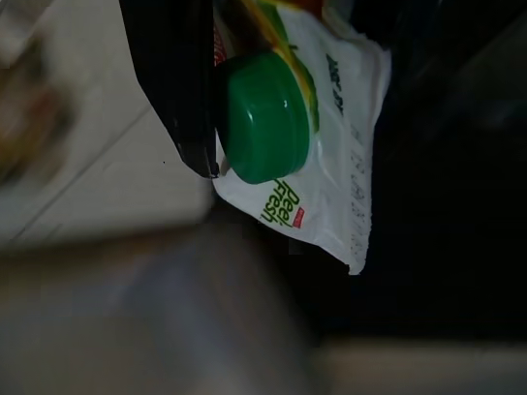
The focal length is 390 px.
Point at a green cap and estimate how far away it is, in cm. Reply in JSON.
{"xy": [267, 117], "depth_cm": 7.0}
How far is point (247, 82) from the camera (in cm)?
7.0
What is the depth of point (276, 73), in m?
0.071
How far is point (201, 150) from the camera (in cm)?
8.3
